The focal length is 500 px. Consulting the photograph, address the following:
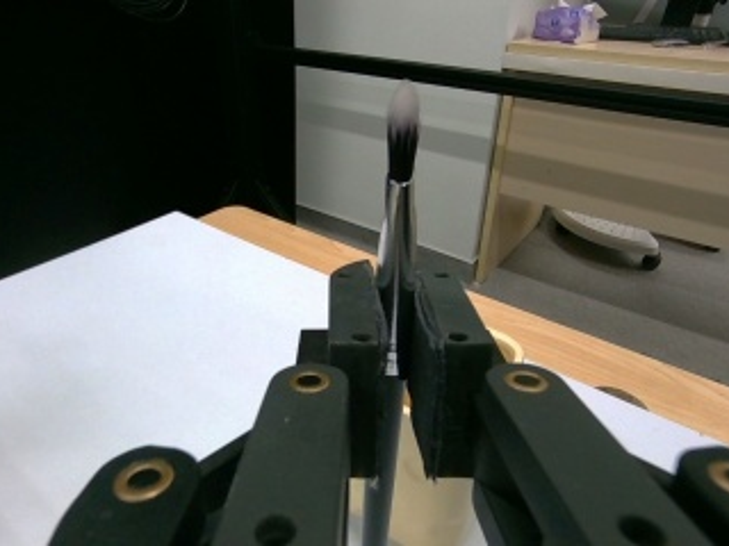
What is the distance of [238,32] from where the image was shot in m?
1.396

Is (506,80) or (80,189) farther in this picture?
(80,189)

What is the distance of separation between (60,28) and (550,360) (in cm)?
134.1

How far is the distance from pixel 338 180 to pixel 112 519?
184.6 cm

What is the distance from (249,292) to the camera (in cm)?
49.5

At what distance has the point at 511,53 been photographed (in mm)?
1279

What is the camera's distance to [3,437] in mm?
333

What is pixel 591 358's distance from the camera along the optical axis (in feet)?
1.481

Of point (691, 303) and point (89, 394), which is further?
point (691, 303)

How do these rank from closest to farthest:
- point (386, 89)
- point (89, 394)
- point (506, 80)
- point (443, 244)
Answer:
point (89, 394)
point (506, 80)
point (386, 89)
point (443, 244)

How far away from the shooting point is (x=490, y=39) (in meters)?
1.290

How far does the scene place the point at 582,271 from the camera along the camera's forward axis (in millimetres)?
1761

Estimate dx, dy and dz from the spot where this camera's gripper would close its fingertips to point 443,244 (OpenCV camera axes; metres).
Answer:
(0.259, -0.103, 1.574)

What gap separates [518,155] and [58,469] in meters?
1.381

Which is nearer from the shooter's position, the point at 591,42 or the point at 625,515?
the point at 625,515

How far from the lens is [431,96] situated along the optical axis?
1.488 metres

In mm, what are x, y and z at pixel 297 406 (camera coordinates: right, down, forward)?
(-9, 17, 65)

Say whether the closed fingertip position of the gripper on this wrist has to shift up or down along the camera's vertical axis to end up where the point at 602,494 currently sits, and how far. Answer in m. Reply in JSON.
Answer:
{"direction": "down", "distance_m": 0.016}

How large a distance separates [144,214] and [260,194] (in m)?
0.371

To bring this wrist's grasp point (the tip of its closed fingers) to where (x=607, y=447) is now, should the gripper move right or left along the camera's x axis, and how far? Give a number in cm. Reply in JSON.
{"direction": "right", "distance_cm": 2.3}

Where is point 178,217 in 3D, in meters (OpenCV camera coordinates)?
(-0.242, -0.073, 0.637)

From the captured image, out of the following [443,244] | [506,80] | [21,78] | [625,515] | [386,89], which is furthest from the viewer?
[443,244]

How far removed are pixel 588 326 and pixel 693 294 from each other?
442 millimetres

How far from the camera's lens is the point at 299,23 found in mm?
1619

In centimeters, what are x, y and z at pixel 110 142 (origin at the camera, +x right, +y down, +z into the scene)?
(-70.7, -36.5, 134.8)

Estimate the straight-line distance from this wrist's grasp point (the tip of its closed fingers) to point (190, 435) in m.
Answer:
0.282

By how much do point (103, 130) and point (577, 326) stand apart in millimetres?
1464
